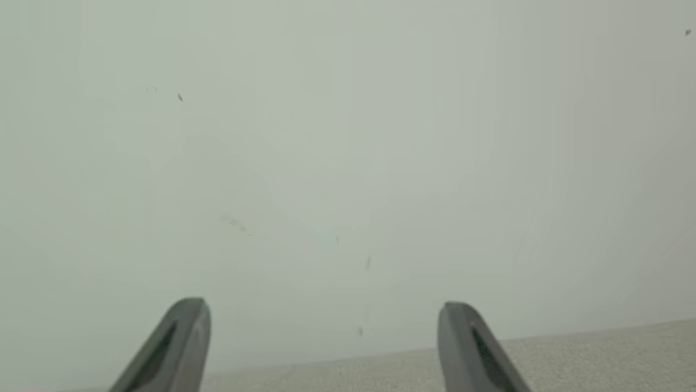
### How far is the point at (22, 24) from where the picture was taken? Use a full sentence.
The point at (22, 24) is at a depth of 0.70 metres.

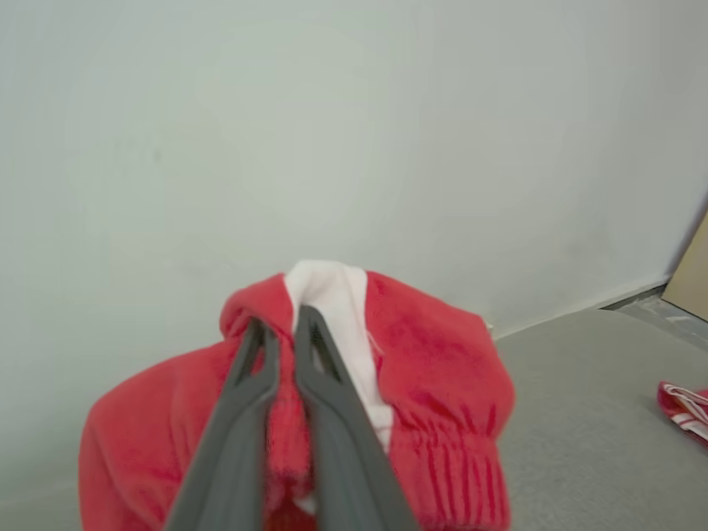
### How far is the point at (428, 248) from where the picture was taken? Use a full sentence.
The point at (428, 248) is at a depth of 0.75 metres.

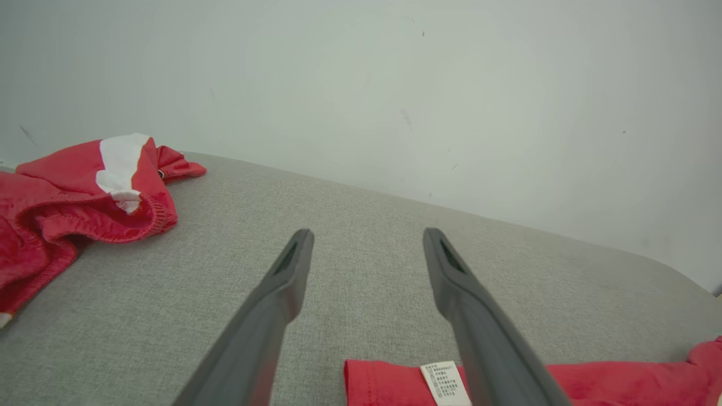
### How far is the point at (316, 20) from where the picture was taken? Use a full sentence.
The point at (316, 20) is at a depth of 0.54 metres.

